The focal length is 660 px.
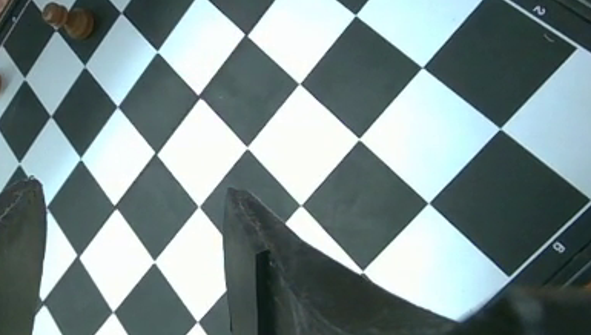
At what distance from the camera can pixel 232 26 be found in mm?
297

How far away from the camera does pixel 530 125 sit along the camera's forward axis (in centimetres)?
23.9

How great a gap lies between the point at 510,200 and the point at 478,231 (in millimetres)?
15

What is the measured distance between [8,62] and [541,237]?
0.296m

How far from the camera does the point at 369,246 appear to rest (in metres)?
0.260

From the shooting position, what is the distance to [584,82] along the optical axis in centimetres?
23.4

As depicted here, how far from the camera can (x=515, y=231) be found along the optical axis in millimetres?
239

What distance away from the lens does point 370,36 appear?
10.51 inches

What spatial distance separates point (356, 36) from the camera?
270 millimetres

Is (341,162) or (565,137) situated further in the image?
(341,162)

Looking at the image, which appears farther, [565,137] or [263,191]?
[263,191]

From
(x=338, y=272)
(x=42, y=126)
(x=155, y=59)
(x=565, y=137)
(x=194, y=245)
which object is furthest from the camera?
(x=42, y=126)

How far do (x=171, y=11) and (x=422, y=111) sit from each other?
0.438ft

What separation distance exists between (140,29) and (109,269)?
12.1cm

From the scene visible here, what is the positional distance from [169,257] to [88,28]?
0.131m

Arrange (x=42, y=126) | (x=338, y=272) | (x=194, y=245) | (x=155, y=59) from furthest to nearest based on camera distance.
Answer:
(x=42, y=126) → (x=155, y=59) → (x=194, y=245) → (x=338, y=272)

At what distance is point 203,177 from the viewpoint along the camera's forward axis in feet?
0.974

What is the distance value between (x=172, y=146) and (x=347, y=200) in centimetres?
9.0

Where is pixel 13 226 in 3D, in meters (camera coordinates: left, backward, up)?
(0.049, -0.109, -0.011)

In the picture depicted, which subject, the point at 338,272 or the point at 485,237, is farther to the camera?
the point at 485,237

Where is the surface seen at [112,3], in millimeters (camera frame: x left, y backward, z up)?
(96, -334, 86)

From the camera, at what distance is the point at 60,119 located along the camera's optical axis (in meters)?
0.344

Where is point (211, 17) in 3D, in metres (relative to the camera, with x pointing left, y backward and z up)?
(0.039, -0.303, 0.070)
